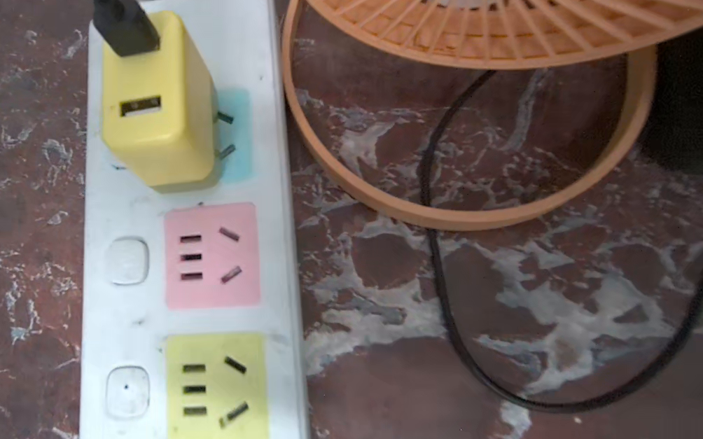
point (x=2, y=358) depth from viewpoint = 6.8 inches
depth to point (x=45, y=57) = 8.0 inches
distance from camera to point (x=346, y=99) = 8.3 inches
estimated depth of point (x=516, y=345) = 7.7 inches
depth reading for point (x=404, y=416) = 7.4 inches
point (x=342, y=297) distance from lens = 7.6 inches
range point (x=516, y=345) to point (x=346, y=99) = 4.3 inches
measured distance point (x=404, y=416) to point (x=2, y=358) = 6.6 inches
